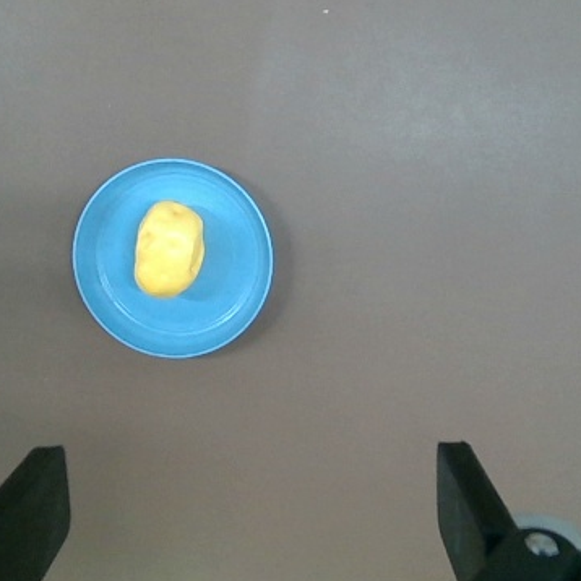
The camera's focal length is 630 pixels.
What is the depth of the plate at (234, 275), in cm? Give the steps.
Physical span ≈ 19.9 cm
Edges: (72, 258), (273, 258)
Span in the image = 273 - 72 = 201 px
Distance = focal length · physical span / span in the image = 630 · 19.9 / 201 = 62.4 cm
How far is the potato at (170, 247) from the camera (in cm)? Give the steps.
Physical span ≈ 9.2 cm
Edges: (170, 200), (170, 297)
Span in the image = 297 - 200 = 97 px
Distance = focal length · physical span / span in the image = 630 · 9.2 / 97 = 59.8 cm
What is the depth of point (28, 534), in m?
0.126
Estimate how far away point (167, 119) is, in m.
0.624
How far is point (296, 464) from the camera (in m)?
0.661
